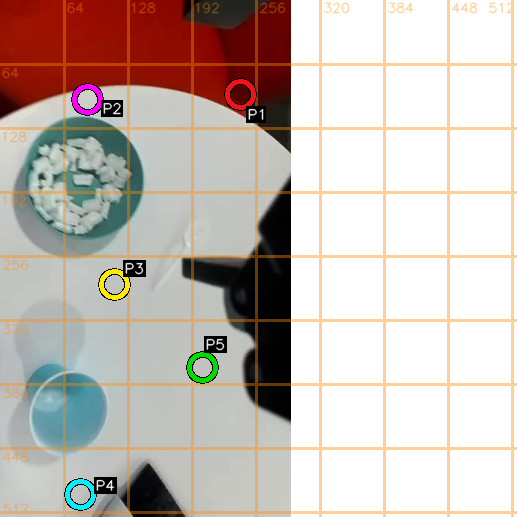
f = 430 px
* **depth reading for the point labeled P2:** 66 cm.
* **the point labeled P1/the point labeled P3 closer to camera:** The point labeled P3.
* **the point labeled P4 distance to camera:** 64 cm.
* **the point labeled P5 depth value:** 73 cm.
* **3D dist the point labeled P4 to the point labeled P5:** 26 cm.
